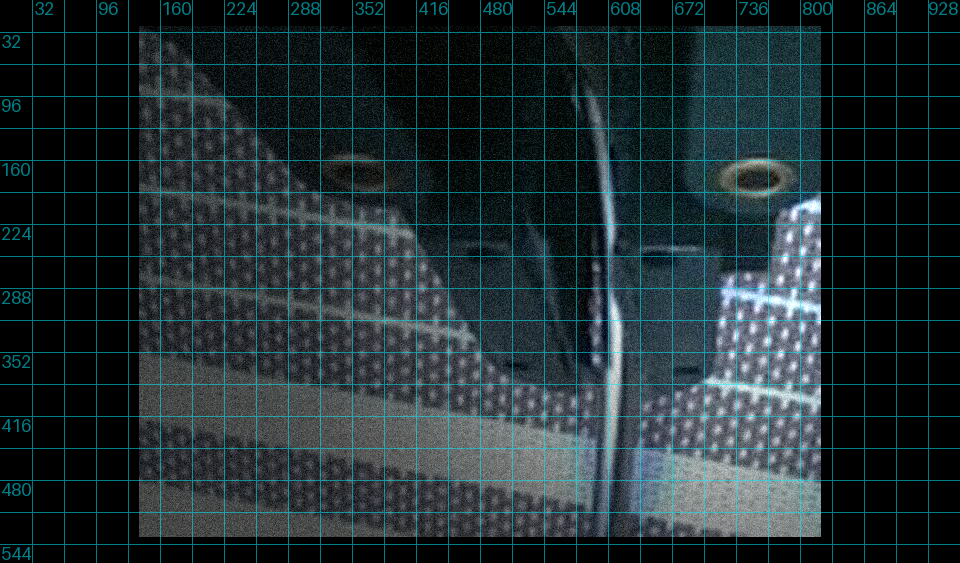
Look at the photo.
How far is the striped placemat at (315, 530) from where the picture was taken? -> About 14.3 cm.
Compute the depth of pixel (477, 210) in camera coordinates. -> Looks like 7.6 cm.
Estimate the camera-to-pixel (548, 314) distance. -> 8.7 cm or so.
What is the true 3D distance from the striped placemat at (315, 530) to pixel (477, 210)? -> approx 8.4 cm
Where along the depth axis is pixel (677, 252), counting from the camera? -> Depth: 7.5 cm.
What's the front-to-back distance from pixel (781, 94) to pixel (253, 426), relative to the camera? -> Something like 8.0 cm.
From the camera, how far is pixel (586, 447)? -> 12.3 cm from the camera.
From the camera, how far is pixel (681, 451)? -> Approximately 11.9 cm.
